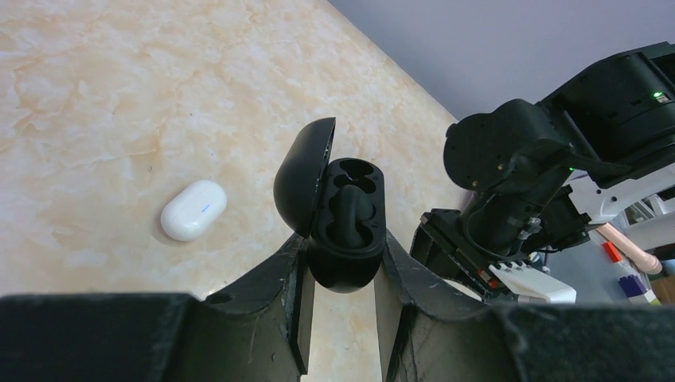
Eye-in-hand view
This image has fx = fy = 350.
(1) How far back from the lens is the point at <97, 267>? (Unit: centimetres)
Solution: Approximately 26.5 centimetres
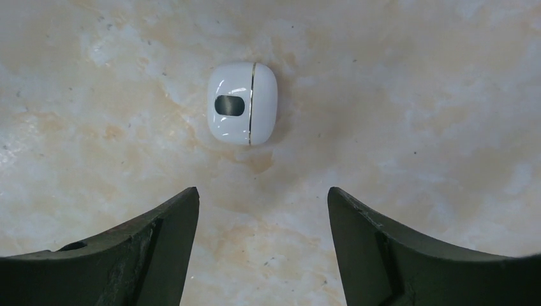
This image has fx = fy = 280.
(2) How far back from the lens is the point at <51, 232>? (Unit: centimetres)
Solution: Approximately 23.3 centimetres
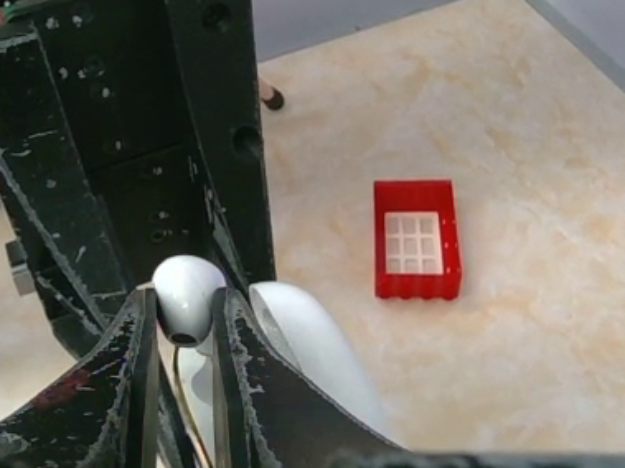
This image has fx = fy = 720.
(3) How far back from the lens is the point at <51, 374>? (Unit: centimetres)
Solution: Approximately 55.4 centimetres
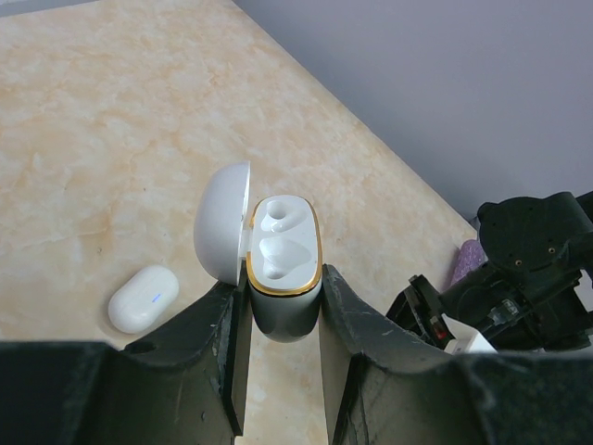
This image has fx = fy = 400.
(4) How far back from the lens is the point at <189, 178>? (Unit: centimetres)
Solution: Approximately 45.2 centimetres
